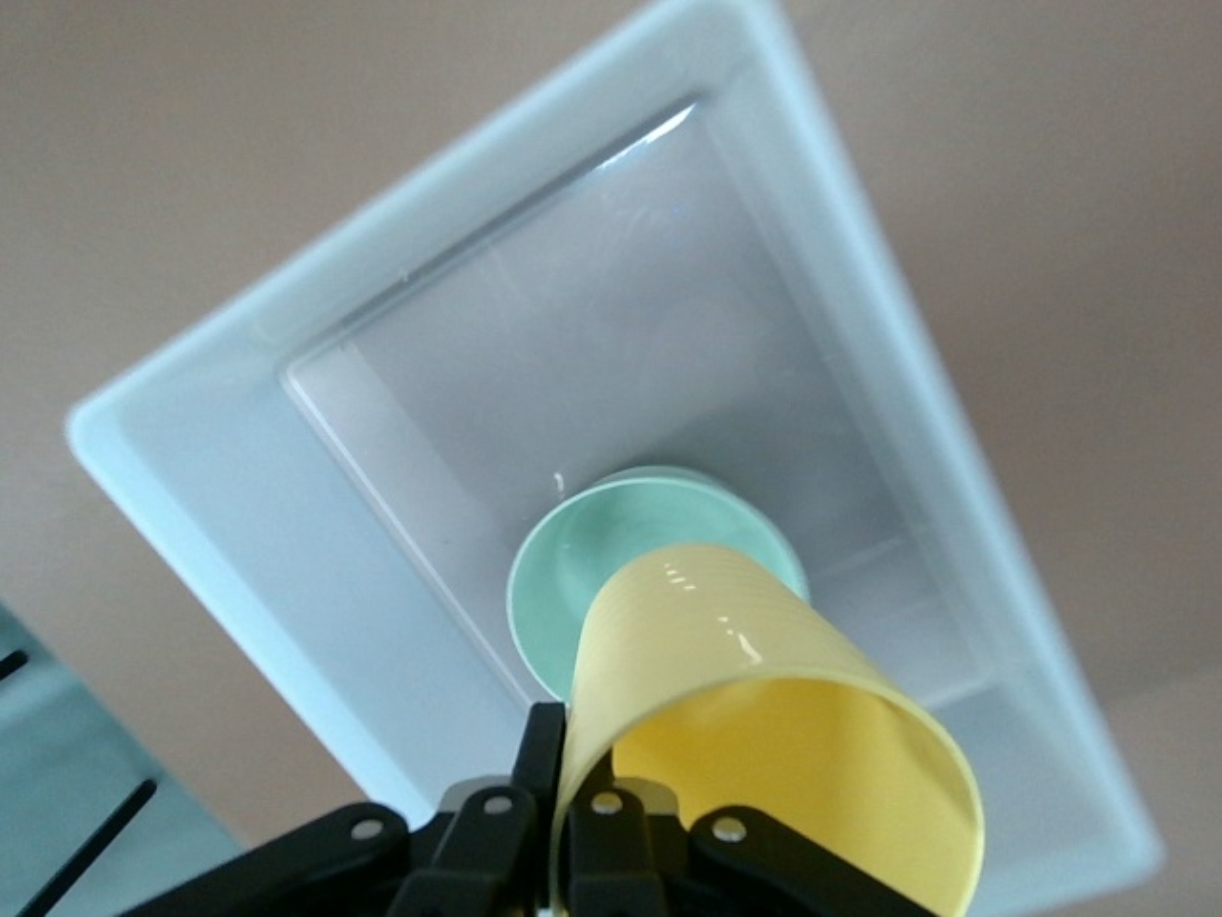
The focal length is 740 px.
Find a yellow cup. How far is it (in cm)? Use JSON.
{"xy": [697, 725], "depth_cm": 20.7}
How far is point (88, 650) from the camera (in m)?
0.387
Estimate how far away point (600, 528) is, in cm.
32.8
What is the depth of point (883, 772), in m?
0.160
